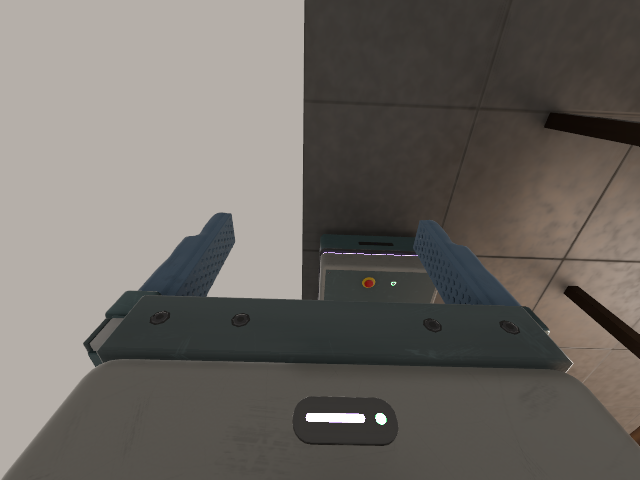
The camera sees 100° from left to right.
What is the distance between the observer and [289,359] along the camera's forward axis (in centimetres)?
6.2

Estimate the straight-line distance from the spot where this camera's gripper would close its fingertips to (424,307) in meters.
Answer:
0.094

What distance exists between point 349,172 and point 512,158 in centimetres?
61.0

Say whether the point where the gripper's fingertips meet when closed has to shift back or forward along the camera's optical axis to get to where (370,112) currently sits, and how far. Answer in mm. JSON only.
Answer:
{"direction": "forward", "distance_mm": 762}

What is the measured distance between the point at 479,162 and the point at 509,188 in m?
0.181

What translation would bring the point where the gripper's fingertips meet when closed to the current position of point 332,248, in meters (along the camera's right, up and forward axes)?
(0.044, -0.038, 0.862)

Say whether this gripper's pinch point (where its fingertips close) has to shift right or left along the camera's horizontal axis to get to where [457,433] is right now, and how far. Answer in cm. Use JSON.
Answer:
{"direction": "right", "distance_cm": 2.1}

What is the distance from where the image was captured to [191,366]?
0.058 metres

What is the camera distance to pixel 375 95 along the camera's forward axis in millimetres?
900

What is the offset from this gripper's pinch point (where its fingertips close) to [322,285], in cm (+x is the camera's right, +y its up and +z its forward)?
(0.6, -17.2, 81.7)

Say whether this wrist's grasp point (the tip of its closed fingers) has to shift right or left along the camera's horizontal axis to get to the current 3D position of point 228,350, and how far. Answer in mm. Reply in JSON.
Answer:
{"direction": "left", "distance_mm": 24}

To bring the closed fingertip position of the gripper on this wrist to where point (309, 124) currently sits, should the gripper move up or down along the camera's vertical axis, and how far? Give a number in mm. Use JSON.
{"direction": "up", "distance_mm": 402}

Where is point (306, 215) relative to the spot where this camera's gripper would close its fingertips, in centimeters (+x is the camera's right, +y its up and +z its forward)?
(-6.0, 9.7, 96.0)

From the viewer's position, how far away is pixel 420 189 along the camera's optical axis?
41.95 inches

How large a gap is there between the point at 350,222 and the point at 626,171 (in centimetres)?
106.9

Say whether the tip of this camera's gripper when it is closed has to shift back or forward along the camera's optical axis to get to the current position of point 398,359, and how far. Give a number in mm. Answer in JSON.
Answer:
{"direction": "back", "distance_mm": 102}

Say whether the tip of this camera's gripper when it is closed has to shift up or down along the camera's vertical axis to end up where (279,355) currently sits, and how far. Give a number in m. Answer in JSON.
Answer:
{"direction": "down", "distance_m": 0.032}

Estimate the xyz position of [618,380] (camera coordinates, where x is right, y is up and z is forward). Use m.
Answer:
(1.893, -0.891, 1.700)

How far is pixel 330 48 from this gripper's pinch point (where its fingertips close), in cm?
89.5

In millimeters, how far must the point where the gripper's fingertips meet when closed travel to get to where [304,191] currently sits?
928
